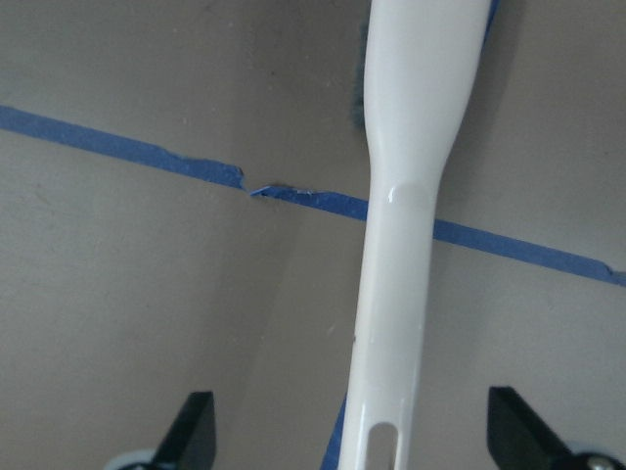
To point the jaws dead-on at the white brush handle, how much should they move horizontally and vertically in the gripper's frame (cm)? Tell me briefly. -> Go 3 centimetres right and 12 centimetres up.
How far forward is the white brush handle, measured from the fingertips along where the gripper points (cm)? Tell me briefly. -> Around 1 centimetre forward.
